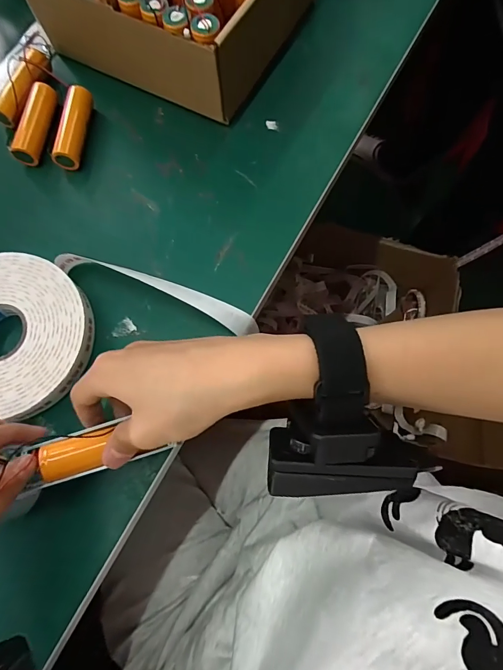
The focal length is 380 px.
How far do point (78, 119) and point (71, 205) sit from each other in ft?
0.247

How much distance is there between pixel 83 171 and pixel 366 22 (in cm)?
31.0

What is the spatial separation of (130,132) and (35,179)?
9.3cm

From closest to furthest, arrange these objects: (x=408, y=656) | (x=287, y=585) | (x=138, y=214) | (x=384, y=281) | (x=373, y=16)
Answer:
1. (x=408, y=656)
2. (x=287, y=585)
3. (x=138, y=214)
4. (x=373, y=16)
5. (x=384, y=281)

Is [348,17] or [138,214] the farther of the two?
[348,17]

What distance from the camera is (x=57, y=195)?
0.327m

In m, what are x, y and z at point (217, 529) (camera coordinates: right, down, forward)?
(-0.038, 0.216, 0.420)

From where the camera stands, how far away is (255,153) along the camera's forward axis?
33.4 cm

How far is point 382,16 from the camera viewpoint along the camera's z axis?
0.370 meters

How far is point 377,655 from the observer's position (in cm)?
15.2

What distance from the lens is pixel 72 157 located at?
1.044 ft

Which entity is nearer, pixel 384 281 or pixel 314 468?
pixel 314 468

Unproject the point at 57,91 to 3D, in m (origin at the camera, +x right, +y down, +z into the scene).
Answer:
(-0.174, -0.219, 0.340)

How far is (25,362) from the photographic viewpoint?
0.875 ft

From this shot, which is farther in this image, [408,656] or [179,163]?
[179,163]

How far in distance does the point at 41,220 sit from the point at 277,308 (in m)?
0.499

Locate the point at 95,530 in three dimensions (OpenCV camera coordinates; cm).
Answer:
(-11.4, 14.3, 27.6)

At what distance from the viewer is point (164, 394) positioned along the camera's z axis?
0.186m

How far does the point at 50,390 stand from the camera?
26.0 centimetres

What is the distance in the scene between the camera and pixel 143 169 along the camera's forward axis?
0.335m

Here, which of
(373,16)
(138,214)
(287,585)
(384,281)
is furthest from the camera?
(384,281)

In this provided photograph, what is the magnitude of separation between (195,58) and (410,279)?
2.534ft

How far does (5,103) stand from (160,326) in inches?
9.39
